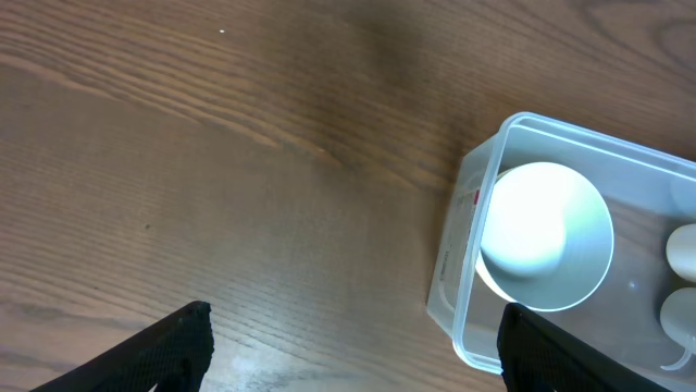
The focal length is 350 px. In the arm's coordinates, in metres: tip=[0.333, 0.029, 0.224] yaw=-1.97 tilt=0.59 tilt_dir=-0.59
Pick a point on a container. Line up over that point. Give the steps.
Container: at (644, 179)
Going straight down, the gripper lands at: (317, 263)
Offset right in the image ~ 0.276 m
Offset up in the image ~ 0.075 m
Image right, in the arm's axes = (cos(yaw), sin(yaw)) = (cos(-1.97), sin(-1.97)) = (-0.389, -0.921)
Image up, in the arm's axes = (-sin(yaw), cos(yaw)) = (0.921, -0.389)
Move = offset right * image right + offset up * image up = 0.276 * (-0.389, -0.921) + 0.075 * (0.921, -0.389) = (-0.038, -0.283) m
Target = tip + move = (0.333, 0.029) + (-0.038, -0.283) = (0.295, -0.254) m
Distance to move = sqrt((-0.038)**2 + (-0.283)**2) = 0.286 m
Lined up already (within 0.02 m)? 0.286 >= 0.02, so no
